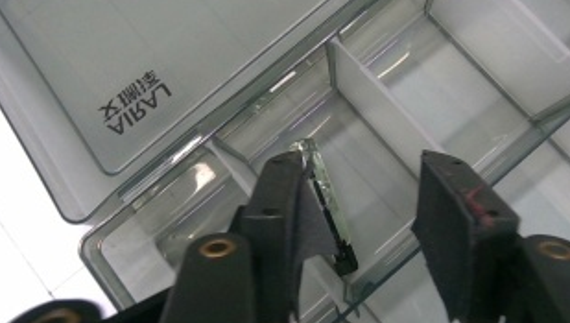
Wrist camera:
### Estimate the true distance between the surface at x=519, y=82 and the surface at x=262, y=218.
~11.4 centimeters

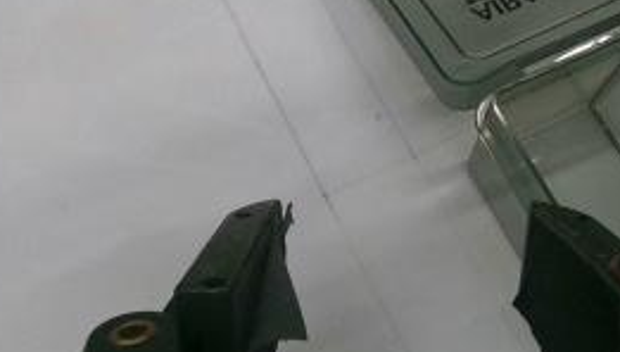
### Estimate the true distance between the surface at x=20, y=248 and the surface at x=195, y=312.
~11.7 centimeters

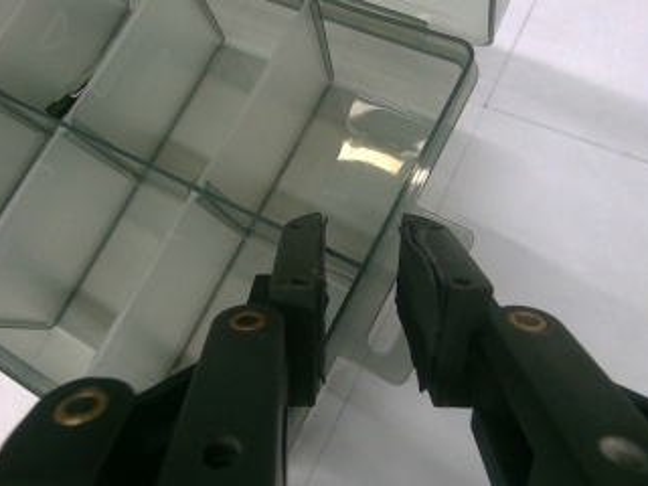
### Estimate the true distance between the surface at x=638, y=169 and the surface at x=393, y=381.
~11.2 centimeters

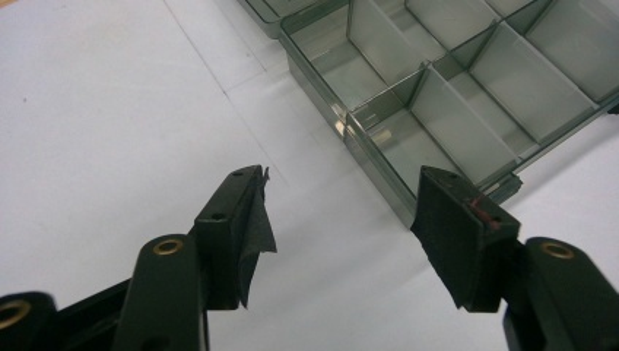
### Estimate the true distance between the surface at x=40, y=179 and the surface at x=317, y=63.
~18.3 centimeters

